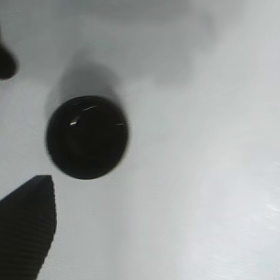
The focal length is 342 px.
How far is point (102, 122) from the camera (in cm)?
25.1
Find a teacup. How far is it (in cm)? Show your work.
Location: (86, 135)
Endpoints: (87, 95), (87, 179)
Apparent span = 179 - 95 = 84 px
Actual span ≈ 6.1 cm
Depth = focal length * actual span / apparent span = 342 * 6.1 / 84 = 24.8 cm
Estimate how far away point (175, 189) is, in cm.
26.6
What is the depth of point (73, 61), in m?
0.26
